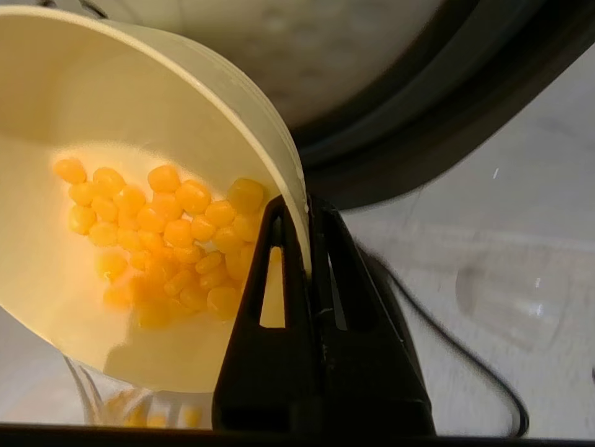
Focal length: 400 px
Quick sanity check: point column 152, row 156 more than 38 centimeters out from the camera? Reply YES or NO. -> NO.
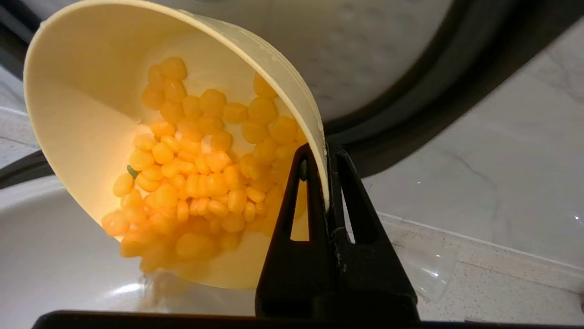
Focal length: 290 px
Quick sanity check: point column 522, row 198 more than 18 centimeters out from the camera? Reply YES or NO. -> YES.
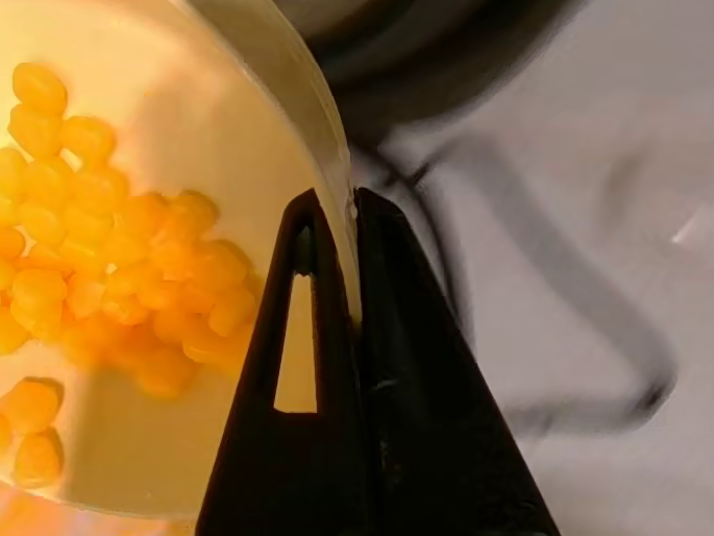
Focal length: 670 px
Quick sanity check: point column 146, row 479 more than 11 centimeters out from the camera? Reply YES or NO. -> YES.
